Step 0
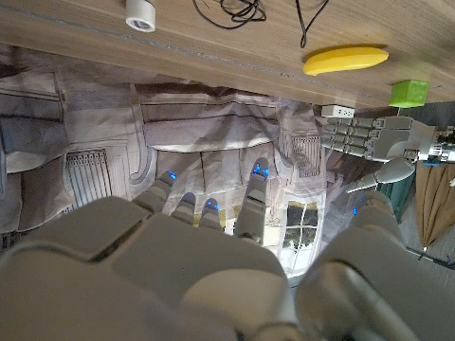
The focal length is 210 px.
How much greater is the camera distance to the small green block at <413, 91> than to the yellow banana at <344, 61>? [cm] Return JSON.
{"value_cm": 14.6}
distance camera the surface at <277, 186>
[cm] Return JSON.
{"value_cm": 97.1}
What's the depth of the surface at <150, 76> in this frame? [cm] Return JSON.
{"value_cm": 69.7}
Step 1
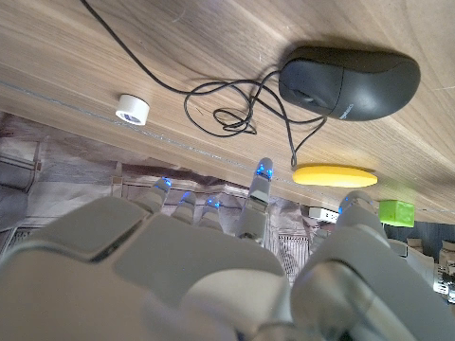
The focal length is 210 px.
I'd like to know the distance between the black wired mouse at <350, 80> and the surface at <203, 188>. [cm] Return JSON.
{"value_cm": 65.5}
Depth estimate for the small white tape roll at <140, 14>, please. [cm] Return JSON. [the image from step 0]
{"value_cm": 31.5}
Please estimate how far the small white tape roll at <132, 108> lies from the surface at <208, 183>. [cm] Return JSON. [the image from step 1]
{"value_cm": 50.5}
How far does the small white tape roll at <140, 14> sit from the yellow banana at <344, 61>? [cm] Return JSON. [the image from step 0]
{"value_cm": 35.4}
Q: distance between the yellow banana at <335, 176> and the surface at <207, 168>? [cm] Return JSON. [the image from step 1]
{"value_cm": 40.1}
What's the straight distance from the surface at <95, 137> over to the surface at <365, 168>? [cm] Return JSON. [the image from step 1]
{"value_cm": 67.1}
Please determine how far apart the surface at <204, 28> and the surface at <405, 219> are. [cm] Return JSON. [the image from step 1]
{"value_cm": 63.8}
